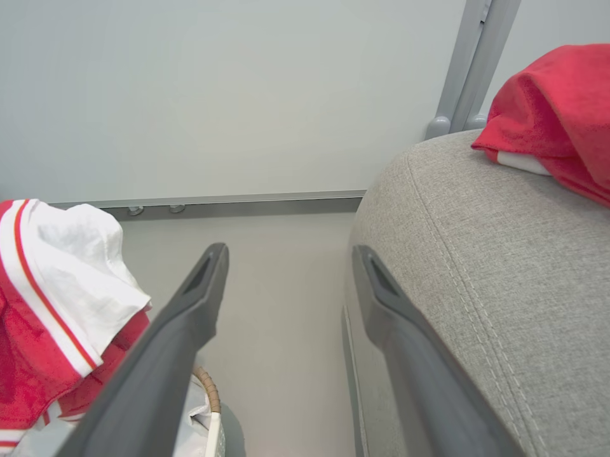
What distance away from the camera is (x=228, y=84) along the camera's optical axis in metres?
0.52

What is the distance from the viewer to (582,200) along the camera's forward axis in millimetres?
220

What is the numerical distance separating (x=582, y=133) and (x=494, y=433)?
20.8 cm

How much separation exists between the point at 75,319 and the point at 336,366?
38.4 cm

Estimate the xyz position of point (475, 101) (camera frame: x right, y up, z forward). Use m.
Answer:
(0.299, 0.223, 0.565)

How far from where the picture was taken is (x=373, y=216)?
320mm

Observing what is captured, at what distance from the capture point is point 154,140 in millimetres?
577

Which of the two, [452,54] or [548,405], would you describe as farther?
[452,54]

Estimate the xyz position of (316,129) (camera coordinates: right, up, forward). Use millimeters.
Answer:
(21, 185, 586)

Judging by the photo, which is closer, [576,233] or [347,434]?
[576,233]

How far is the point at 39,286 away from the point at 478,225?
305 mm

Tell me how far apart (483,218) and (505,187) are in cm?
3.6

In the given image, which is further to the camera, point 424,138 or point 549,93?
point 424,138

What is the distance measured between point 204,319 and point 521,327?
6.83 inches

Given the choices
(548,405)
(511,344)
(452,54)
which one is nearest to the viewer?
(548,405)

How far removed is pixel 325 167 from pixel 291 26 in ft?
0.86

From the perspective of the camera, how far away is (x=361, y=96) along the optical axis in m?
0.55

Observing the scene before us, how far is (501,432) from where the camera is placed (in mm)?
55

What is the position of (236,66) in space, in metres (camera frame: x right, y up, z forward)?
(-0.113, 0.266, 0.499)

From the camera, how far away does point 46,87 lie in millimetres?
489

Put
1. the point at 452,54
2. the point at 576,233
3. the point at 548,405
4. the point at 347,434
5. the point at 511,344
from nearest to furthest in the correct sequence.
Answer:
the point at 548,405
the point at 511,344
the point at 576,233
the point at 347,434
the point at 452,54

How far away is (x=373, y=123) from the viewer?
58.5cm

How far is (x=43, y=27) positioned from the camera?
0.43 meters
